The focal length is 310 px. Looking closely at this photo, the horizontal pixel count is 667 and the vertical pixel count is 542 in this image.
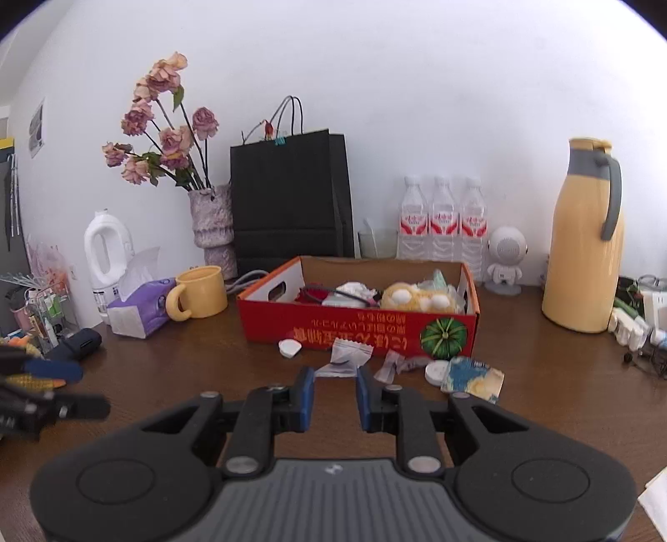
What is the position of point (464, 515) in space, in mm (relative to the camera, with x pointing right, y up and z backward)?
(23, -37, -41)

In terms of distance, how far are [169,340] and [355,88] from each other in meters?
0.633

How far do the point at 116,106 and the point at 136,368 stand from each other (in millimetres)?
1062

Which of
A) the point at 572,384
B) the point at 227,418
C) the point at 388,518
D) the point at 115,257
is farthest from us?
the point at 115,257

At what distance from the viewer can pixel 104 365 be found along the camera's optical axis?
39.8cm

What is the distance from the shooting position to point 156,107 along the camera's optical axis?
70.6 cm

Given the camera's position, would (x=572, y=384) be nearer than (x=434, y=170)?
Yes

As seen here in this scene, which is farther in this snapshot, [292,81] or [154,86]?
[292,81]

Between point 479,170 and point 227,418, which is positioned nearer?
point 227,418

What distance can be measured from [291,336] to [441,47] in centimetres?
65.8

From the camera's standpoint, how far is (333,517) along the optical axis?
0.043m

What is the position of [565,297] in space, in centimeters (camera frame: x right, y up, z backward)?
(37.3, 0.4, -40.0)

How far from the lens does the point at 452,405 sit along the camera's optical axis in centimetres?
8.5

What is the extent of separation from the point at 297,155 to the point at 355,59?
279 millimetres

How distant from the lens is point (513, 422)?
0.228ft

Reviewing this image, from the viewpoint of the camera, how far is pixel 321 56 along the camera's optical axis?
554mm

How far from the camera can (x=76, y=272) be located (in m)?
1.251

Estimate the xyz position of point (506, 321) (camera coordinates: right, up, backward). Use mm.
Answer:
(283, -34, -455)

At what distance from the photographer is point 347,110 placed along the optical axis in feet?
1.951

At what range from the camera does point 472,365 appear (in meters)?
0.311

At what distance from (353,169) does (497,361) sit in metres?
0.497

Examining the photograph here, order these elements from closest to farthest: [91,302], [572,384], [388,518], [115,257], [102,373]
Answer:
[388,518] < [572,384] < [102,373] < [115,257] < [91,302]

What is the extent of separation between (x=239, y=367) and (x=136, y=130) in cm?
64.9
